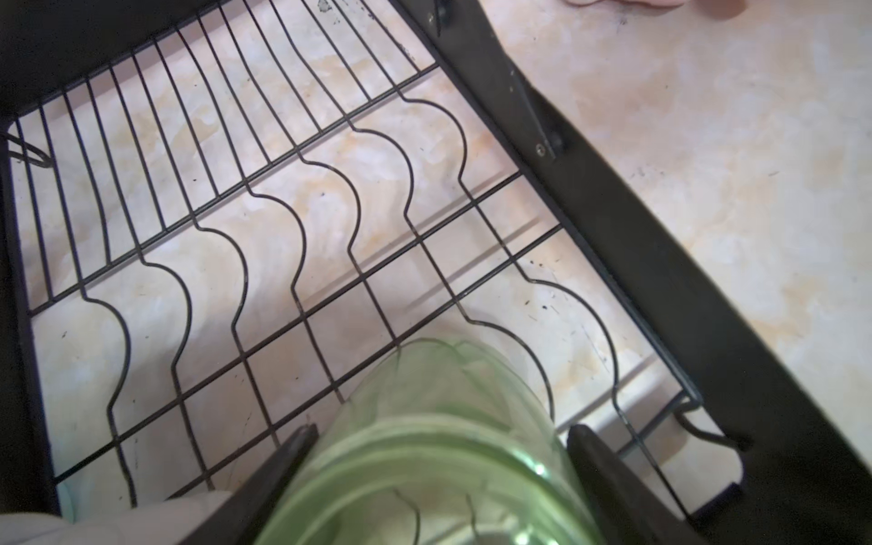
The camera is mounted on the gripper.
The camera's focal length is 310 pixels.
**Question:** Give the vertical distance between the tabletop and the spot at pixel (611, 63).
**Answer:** 0 millimetres

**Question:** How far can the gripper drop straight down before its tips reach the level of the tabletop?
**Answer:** 59 millimetres

